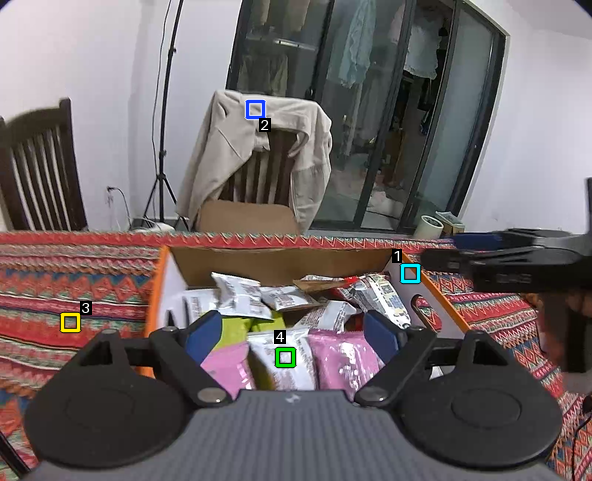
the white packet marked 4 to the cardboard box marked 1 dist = 23 centimeters
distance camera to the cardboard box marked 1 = 37 centimeters
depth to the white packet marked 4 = 24 centimeters
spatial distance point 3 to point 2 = 96 centimeters
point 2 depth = 96 centimeters
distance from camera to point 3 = 24 centimeters
